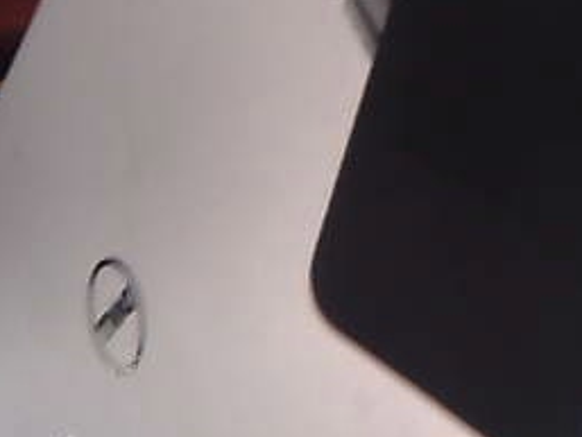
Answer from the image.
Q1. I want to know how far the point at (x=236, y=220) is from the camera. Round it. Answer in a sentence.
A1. From the lens, the point at (x=236, y=220) is about 0.30 meters away.

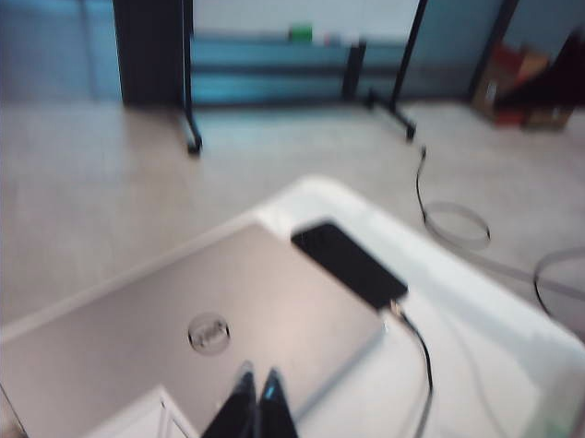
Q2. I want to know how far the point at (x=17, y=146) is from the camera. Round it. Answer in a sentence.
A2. From the lens, the point at (x=17, y=146) is about 1.91 meters away.

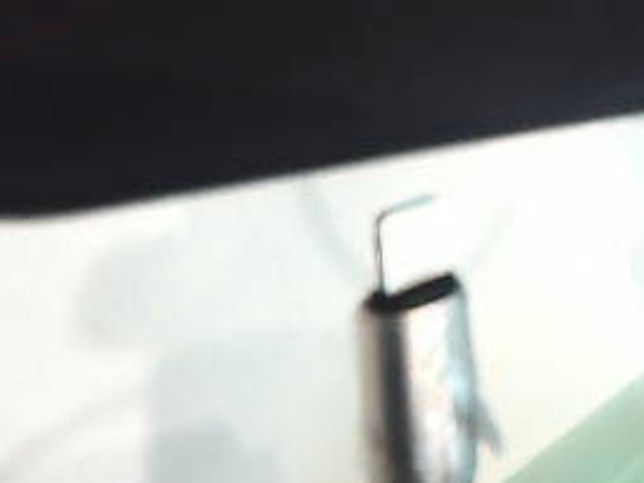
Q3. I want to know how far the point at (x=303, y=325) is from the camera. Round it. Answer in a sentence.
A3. From the lens, the point at (x=303, y=325) is about 0.31 meters away.

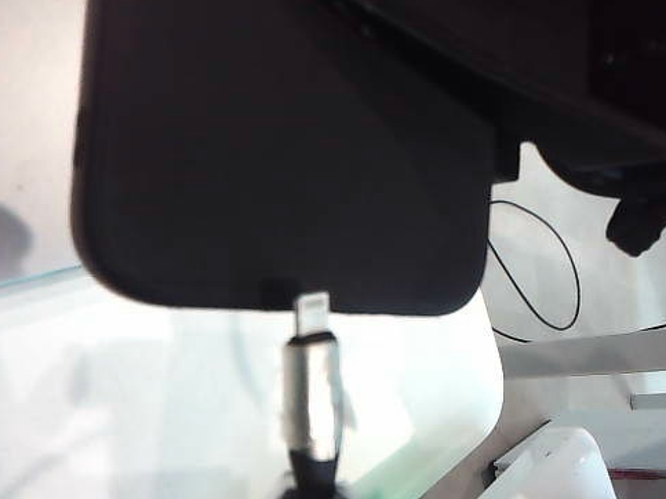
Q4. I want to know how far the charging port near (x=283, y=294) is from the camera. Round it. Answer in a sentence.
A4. From the lens, the charging port near (x=283, y=294) is about 0.11 meters away.

